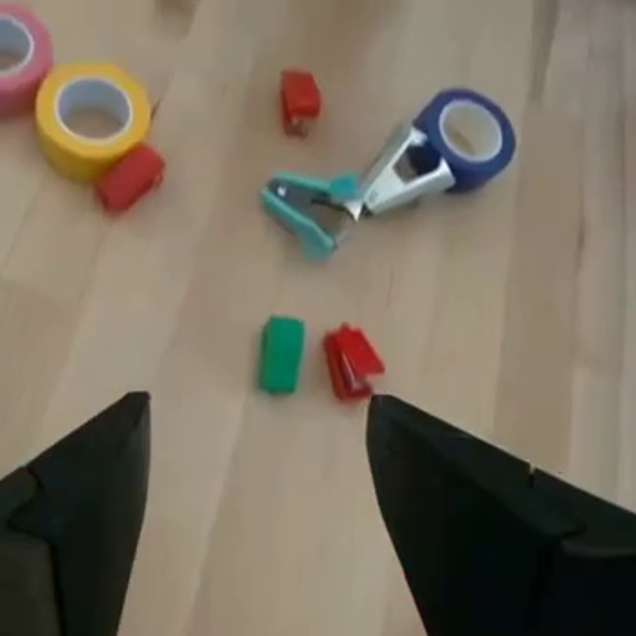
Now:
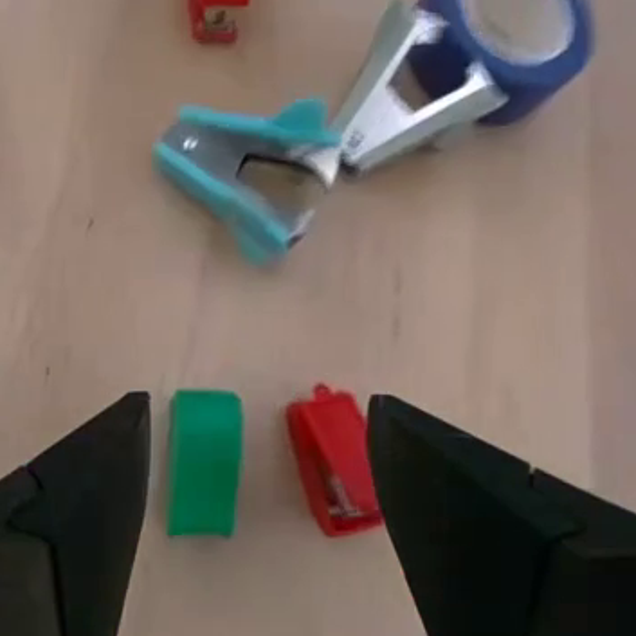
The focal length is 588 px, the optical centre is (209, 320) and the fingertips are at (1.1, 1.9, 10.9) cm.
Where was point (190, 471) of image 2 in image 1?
[275, 354]
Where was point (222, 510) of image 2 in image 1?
[290, 376]
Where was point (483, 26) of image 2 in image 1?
[450, 137]
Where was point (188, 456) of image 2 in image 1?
[275, 347]
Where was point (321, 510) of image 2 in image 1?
[338, 386]
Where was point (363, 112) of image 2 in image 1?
[377, 181]
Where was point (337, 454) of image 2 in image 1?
[350, 359]
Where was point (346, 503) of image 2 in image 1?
[353, 380]
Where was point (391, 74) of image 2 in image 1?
[395, 162]
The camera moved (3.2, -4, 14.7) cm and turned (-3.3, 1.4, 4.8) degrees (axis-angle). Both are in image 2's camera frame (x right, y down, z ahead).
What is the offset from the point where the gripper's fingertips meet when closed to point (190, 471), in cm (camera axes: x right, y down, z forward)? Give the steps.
In image 1: (275, 354)
Lens distortion: small
Without the rotation = (275, 354) rotated by (3.3, -1.4, -4.8) degrees = (262, 315)
Parallax in y = 315 - 471 = -156 px
Pixels from centre = 315 - 320 = -5 px
Depth = (focal length * move down - pixels from centre * move ahead) / parallax = (588 * (-4) - (-5) * 14.7) / (-156) = (-2352 - (-73.5)) / (-156) = -2278.5 / (-156) = 14.6 cm
Right of the camera = (x - centre x) * depth / focal length = (190 - 209) * 14.6 / 588 = -0.5 cm
Down from the camera = (y - centre y) * depth / focal length = (471 - 320) * 14.6 / 588 = 3.7 cm
Offset = (right, down, depth) - fingertips = (-0.5, 3.7, 14.6) - (1.1, 1.9, 10.9) = (-1.6, 1.8, 3.7) cm
Is that point where the fingertips would close? no
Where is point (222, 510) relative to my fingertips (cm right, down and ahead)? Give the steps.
In image 1: (290, 376)
Lens distortion: small
Without the rotation = (290, 376) rotated by (3.3, -1.4, -4.8) degrees = (278, 336)
Parallax in y = 336 - 510 = -174 px
Pixels from centre = 336 - 320 = 16 px
Depth = (focal length * move down - pixels from centre * move ahead) / parallax = (588 * (-4) - 16 * 14.7) / (-174) = (-2352 - 235.2) / (-174) = -2587.2 / (-174) = 14.9 cm
Right of the camera = (x - centre x) * depth / focal length = (222 - 209) * 14.9 / 588 = 0.3 cm
Down from the camera = (y - centre y) * depth / focal length = (510 - 320) * 14.9 / 588 = 4.8 cm
Offset = (right, down, depth) - fingertips = (0.3, 4.8, 14.9) - (1.1, 1.9, 10.9) = (-0.8, 2.9, 4.0) cm
Is that point where the fingertips would close? no
